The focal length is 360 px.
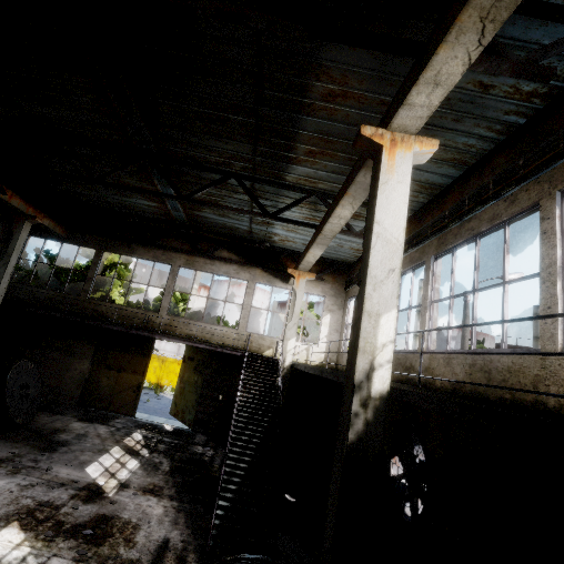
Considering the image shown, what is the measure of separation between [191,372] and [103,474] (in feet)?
28.8

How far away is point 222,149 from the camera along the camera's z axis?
10.3m

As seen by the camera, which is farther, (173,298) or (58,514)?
(173,298)

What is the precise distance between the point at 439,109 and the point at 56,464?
43.1ft

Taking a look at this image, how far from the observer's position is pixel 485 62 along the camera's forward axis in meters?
4.69

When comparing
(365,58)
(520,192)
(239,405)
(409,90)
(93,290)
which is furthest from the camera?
(93,290)

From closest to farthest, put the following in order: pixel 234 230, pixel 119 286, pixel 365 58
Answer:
pixel 365 58 → pixel 234 230 → pixel 119 286

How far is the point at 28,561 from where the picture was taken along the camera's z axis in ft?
19.7

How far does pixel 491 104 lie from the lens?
6974 millimetres

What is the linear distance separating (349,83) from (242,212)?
5310mm

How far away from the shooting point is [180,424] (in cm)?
1954

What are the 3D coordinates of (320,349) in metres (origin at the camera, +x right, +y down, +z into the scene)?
(1.84, 3.28, 18.26)

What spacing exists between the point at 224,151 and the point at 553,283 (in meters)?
8.46

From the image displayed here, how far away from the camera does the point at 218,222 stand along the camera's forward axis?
661 inches

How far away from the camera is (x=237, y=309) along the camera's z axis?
69.0 meters

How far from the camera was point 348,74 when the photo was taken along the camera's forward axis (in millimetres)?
6815

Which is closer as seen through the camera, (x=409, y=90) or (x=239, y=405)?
(x=409, y=90)

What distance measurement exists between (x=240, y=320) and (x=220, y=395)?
3704 mm

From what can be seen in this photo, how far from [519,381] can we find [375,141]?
4604 mm

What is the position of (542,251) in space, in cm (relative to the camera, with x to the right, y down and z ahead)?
(433, -54, 628)

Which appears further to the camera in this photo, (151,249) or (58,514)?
(151,249)

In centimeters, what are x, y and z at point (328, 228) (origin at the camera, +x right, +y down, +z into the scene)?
(126, -155, 1004)

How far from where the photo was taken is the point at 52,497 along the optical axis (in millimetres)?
8135
